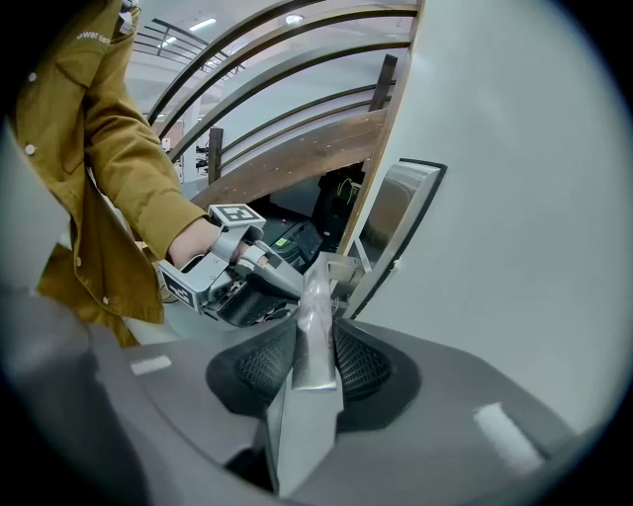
**How far away from the viewer does the spot at 330,257 sit?
a: 23 centimeters b: 16 centimeters**
b

**Next: the spot at 195,138 or the spot at 442,179, which is closer to the camera?
a: the spot at 195,138 b: the spot at 442,179**
b

**Distance of the spot at 266,262 from the lens?
a: 80 centimeters b: 18 centimeters c: 49 centimeters d: 30 centimeters**
b

**how far away is the spot at 341,365 from the camera in this shot
a: 14 centimeters b: 9 centimeters c: 7 centimeters**
b

**Which has the larger depth value, the spot at 240,129 or the spot at 347,148?
a: the spot at 240,129 b: the spot at 347,148**
a

